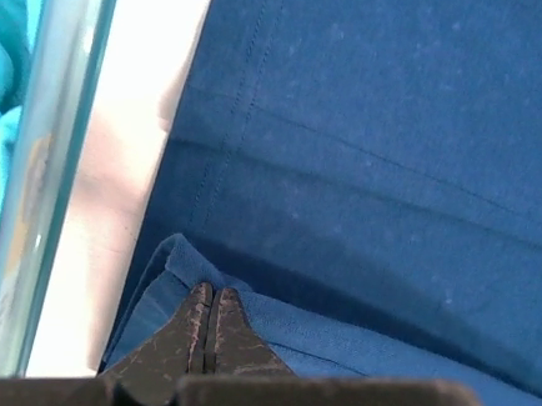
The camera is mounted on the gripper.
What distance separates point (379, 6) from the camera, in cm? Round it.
19
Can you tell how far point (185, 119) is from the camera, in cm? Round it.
19
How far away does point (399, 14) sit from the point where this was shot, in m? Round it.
0.19
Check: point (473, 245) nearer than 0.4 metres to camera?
Yes
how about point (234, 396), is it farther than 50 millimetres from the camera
No
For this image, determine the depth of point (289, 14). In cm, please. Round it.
19
